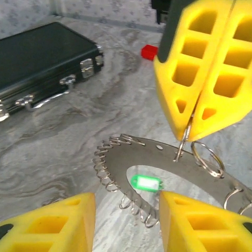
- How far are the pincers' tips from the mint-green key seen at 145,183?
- 225 mm
